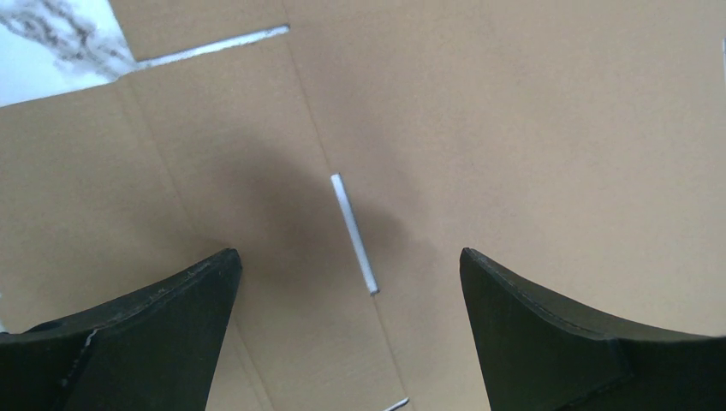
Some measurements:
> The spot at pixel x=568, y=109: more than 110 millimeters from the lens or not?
Yes
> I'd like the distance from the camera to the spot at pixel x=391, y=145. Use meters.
0.168
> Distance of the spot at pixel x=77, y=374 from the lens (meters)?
0.065
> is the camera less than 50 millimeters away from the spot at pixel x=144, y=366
No
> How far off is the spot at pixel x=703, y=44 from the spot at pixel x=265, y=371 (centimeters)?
30.5
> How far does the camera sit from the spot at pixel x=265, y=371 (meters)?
0.164
